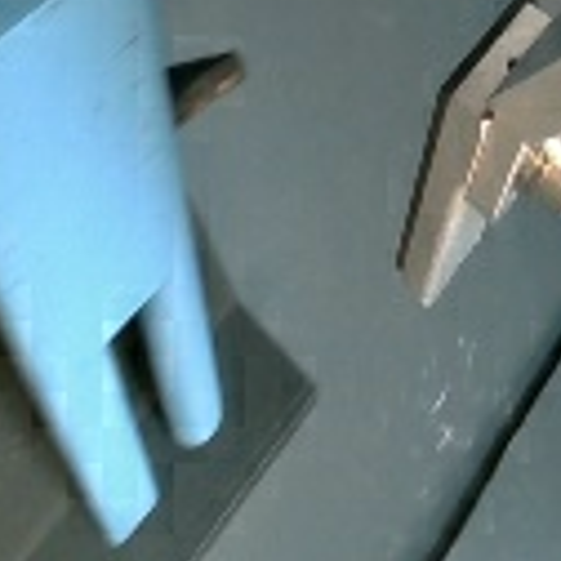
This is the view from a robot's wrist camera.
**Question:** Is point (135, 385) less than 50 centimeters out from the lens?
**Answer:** Yes.

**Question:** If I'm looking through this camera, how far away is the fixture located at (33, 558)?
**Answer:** Roughly 23 centimeters.

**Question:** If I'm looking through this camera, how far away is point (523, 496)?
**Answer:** Roughly 36 centimeters.

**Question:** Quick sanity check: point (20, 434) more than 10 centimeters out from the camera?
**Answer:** Yes.

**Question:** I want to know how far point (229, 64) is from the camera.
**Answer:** Roughly 18 centimeters.

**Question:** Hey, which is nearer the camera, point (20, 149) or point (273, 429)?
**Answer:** Point (20, 149).

